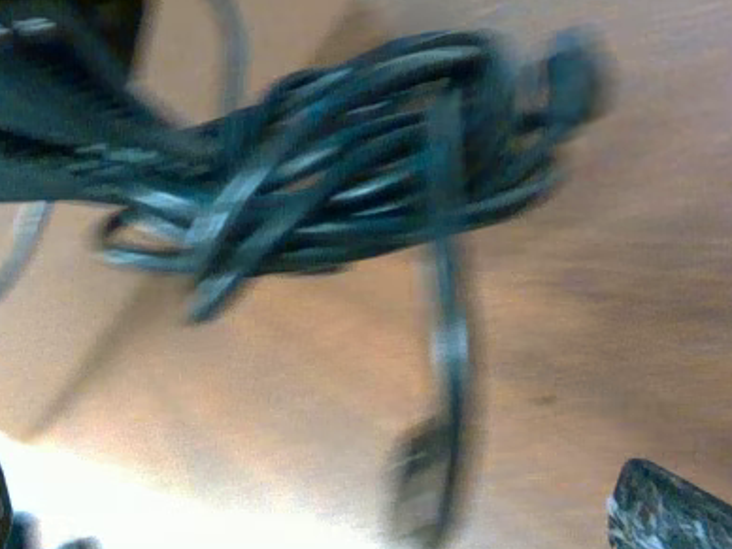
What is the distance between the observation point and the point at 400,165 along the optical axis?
0.148 m

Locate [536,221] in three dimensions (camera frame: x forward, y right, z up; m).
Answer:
(0.347, 0.093, 0.029)

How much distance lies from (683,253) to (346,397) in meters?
0.193

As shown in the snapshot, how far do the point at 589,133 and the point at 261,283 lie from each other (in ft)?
0.985

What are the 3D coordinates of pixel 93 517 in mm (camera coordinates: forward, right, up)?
(500, -233, -208)

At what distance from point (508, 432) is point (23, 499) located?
599mm

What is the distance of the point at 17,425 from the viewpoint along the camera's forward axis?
762mm

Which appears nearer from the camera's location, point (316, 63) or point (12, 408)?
point (12, 408)

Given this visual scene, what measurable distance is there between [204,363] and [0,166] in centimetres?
39.3

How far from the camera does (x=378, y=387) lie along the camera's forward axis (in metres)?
0.352

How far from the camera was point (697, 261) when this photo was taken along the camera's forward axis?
0.870 feet

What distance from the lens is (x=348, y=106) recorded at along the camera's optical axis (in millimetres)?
148

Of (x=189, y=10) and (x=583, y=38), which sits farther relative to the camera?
(x=189, y=10)

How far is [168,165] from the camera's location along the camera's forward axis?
16.2 centimetres

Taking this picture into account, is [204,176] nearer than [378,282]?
Yes

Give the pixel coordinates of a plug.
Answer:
[429,468]

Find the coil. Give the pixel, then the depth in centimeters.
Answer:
[353,149], 14.6 centimeters

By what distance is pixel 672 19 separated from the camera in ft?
1.217

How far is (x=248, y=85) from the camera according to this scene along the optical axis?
2.847ft
